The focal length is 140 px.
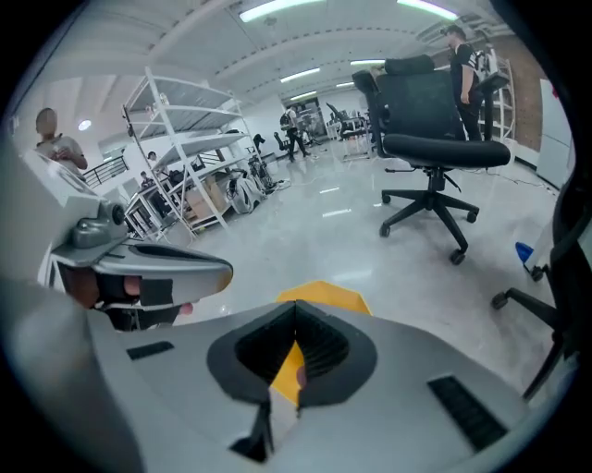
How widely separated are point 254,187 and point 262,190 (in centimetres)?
20.1

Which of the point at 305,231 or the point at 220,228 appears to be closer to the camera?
the point at 305,231

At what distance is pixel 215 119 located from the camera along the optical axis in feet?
5.80

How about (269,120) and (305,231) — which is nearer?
(305,231)

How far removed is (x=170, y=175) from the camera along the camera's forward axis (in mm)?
3507

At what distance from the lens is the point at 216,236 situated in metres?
1.41

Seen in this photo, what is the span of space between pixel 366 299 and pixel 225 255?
103.1cm

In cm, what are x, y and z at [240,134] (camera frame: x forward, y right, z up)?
(201.3, -94.4, 172.2)

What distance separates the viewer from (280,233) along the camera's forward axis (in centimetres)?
104.4

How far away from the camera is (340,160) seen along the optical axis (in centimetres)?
223.1

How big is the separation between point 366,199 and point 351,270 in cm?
68.0

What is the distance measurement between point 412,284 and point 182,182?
202.1 centimetres

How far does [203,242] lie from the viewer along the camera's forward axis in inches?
55.62

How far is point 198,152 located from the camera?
5.834 feet

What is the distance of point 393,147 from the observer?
39.0cm

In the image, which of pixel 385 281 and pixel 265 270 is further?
pixel 265 270

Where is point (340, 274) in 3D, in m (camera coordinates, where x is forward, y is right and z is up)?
(0.608, 0.210, -0.187)
